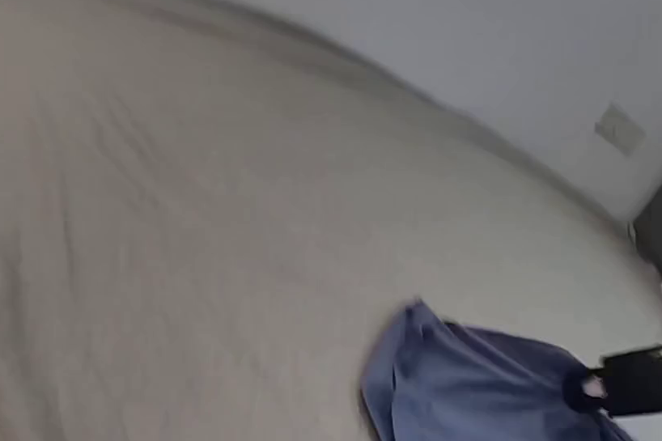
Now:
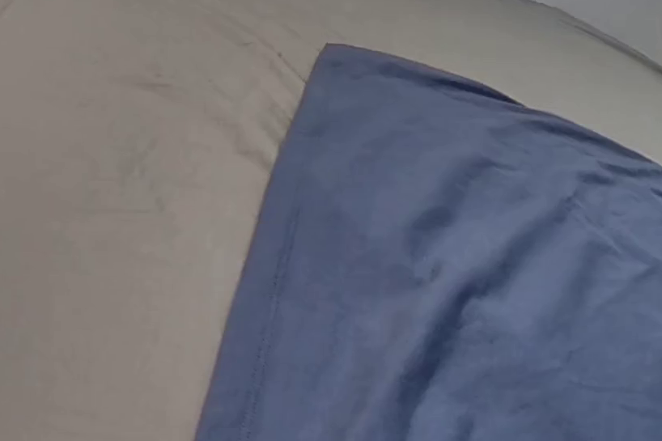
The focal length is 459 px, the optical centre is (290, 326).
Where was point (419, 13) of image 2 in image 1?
[276, 119]
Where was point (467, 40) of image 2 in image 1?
[312, 155]
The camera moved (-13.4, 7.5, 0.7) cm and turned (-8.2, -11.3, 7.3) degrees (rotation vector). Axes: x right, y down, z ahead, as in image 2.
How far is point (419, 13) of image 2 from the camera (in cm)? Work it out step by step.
Match in image 1: (276, 119)
Lens distortion: too large to triangulate
Estimated depth ≈ 54.9 cm
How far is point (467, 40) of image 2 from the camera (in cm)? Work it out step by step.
Match in image 1: (312, 155)
Lens distortion: too large to triangulate
Estimated depth ≈ 50.8 cm
